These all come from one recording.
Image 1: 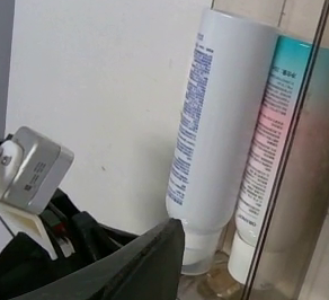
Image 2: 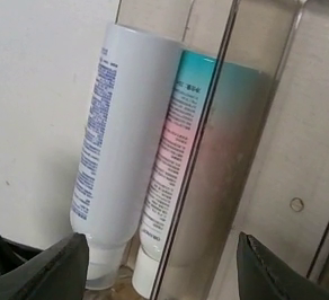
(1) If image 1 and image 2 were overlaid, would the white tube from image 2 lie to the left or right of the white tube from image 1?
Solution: left
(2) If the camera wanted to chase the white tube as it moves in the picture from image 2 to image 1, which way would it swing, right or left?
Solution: right
